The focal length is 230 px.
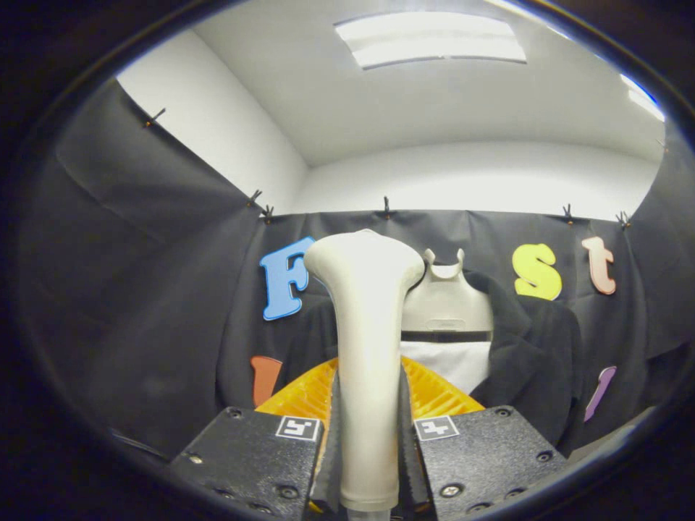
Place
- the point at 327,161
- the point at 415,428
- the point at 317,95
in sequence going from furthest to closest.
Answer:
the point at 327,161, the point at 317,95, the point at 415,428

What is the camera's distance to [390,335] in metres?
0.119

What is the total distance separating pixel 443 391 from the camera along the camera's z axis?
8.6cm

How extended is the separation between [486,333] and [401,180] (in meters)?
1.488

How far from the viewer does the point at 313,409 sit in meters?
0.079

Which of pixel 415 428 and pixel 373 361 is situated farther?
pixel 373 361

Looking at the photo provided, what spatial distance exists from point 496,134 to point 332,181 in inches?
57.73

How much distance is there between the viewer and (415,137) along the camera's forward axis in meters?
1.624

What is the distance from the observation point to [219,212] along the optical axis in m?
0.794

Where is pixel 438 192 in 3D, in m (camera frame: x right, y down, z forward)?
(0.545, -0.486, 1.295)

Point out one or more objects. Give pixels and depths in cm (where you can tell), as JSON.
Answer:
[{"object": "cream plastic garment steamer handle", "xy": [367, 362], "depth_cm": 10.8}, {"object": "dark fabric jacket", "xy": [526, 347], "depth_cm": 17.2}, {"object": "grey plastic hanger stand", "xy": [445, 300]}, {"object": "white shirt", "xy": [457, 362], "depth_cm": 20.8}]

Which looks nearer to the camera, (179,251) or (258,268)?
(179,251)

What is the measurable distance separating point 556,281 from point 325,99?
1925 millimetres

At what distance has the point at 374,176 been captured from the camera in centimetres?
165.5

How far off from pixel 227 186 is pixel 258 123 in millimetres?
1083

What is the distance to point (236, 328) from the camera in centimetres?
73.9

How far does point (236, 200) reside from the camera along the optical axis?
88.1cm

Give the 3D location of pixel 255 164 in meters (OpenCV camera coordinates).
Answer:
(-0.692, -0.794, 1.470)
